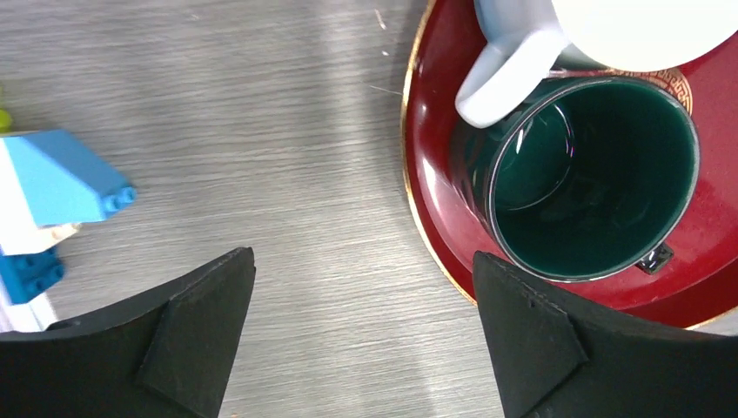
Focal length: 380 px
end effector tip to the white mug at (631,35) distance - 13 centimeters.
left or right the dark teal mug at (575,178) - Right.
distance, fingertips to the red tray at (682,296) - 27 centimeters.
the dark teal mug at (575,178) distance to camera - 22 centimeters.
